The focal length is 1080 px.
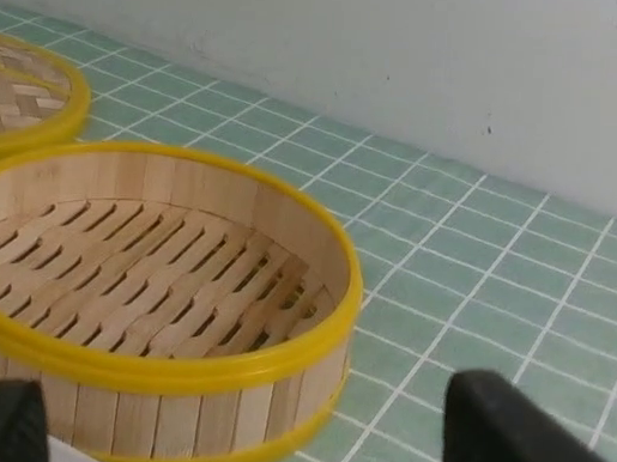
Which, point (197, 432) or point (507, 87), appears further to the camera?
point (507, 87)

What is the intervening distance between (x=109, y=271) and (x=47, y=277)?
0.038 m

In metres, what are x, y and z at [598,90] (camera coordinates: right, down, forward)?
(0.209, -0.103, 0.810)

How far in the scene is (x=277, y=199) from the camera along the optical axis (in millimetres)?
651

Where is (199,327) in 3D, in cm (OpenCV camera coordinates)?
(-5.8, 5.1, 57.6)

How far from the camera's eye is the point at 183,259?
62.8cm

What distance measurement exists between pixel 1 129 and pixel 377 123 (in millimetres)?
315

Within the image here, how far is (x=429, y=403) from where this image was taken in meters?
0.598

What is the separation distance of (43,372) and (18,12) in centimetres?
62.1

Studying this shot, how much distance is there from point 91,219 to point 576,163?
0.387 m

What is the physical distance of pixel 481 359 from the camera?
645 millimetres

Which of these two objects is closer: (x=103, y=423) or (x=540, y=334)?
(x=103, y=423)

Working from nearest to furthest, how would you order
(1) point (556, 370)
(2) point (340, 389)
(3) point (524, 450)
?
(3) point (524, 450)
(2) point (340, 389)
(1) point (556, 370)

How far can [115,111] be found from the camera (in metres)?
0.853

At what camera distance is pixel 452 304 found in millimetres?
691

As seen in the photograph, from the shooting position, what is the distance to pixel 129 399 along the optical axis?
0.478m

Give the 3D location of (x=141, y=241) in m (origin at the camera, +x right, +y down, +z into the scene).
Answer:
(-0.098, 0.006, 0.638)

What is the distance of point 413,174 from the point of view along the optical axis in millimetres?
846

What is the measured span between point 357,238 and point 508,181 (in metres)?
0.183

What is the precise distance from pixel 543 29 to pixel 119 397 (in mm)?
473

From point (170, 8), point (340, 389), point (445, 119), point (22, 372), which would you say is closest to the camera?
point (22, 372)

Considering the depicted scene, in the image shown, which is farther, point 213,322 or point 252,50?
point 252,50

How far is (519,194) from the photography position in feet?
2.780
